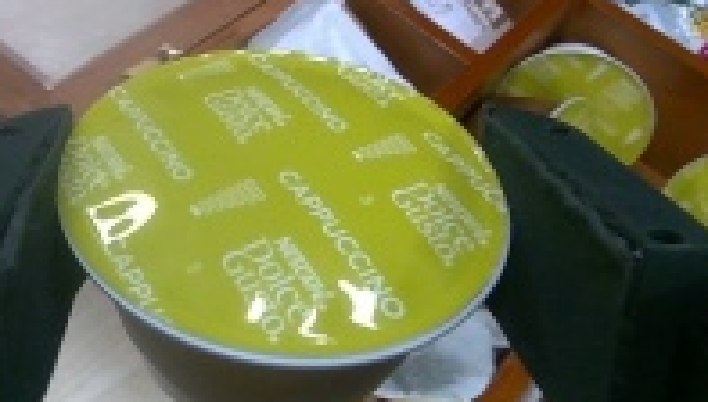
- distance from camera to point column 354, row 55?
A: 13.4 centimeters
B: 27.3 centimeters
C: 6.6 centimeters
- B
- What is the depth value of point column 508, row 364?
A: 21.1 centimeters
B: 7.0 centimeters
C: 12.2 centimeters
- A
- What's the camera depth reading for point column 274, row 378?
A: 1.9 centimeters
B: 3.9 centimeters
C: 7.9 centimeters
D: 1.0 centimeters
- C
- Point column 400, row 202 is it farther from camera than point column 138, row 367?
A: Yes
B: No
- B
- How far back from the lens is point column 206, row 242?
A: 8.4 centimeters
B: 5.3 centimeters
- A
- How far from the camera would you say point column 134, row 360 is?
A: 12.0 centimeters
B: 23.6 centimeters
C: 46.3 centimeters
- B
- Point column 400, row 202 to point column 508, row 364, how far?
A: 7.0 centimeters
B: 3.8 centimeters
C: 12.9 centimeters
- C
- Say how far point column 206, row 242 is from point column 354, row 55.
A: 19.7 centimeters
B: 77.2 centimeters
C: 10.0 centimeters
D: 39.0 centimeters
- A
